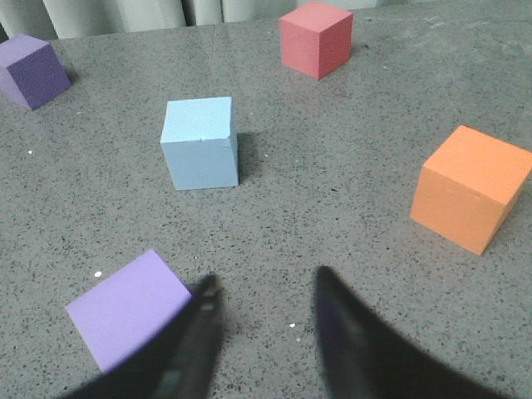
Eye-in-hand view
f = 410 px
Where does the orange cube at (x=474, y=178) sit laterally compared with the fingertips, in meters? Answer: right: 0.143 m
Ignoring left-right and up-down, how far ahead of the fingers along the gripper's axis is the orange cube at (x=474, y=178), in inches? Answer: 6.9 in
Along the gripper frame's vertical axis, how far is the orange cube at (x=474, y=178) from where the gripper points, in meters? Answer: down: 0.023 m
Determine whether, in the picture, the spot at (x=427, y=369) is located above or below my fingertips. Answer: below
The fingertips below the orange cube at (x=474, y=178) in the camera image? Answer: yes
